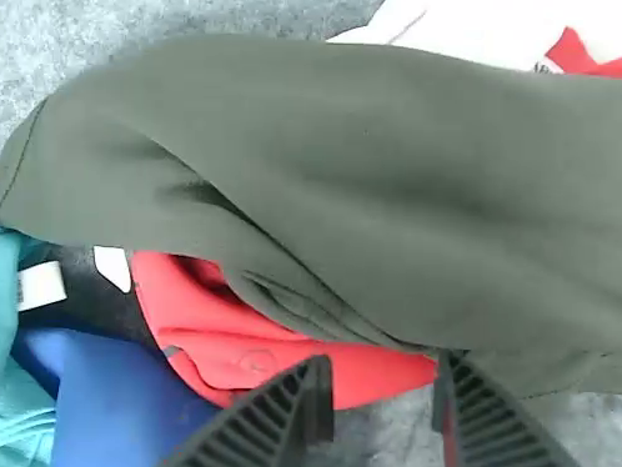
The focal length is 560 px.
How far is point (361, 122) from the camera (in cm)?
13.8
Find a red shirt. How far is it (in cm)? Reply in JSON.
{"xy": [264, 342], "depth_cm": 14.8}
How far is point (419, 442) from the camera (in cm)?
21.3
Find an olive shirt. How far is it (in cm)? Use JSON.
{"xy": [437, 217], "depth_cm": 14.3}
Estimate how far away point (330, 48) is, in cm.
14.0
